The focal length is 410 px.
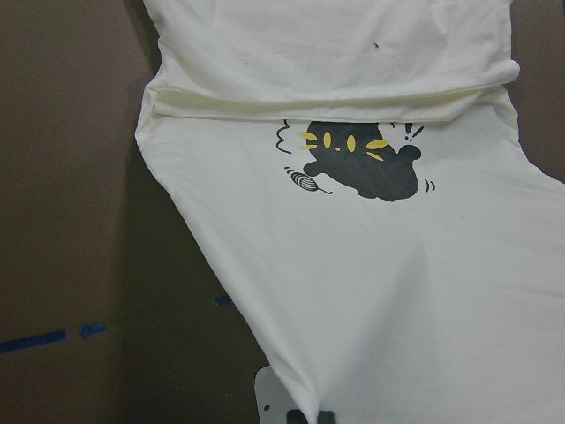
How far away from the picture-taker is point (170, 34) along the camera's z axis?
1.378 ft

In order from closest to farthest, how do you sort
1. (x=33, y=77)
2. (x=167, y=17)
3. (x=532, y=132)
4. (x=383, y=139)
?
1. (x=33, y=77)
2. (x=167, y=17)
3. (x=383, y=139)
4. (x=532, y=132)

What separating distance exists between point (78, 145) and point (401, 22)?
0.40 meters

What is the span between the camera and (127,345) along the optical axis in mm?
413

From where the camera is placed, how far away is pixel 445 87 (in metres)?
0.52

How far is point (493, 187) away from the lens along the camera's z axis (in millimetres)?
509

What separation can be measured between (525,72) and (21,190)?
628 mm

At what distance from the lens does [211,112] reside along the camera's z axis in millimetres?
435

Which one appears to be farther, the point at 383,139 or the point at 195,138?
the point at 383,139

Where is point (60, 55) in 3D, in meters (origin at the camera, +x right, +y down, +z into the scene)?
(-0.217, -0.155, 0.399)

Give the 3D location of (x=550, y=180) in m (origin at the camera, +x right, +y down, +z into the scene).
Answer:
(0.341, -0.043, 0.522)

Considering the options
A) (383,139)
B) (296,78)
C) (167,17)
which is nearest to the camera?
(167,17)

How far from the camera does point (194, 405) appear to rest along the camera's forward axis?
43.0cm

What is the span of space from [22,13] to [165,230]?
0.810 feet

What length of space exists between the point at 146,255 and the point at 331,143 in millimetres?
235

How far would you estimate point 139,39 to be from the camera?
41.9cm

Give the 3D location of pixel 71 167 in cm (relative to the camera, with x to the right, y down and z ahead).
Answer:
(-20.7, -4.6, 40.1)

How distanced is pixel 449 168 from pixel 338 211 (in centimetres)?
19.0

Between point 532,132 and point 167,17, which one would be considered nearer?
point 167,17

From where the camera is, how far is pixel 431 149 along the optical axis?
1.684 ft

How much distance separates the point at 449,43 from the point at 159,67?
36.0 centimetres

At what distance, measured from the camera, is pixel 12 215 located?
15.23 inches

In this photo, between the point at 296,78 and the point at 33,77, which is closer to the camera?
the point at 33,77
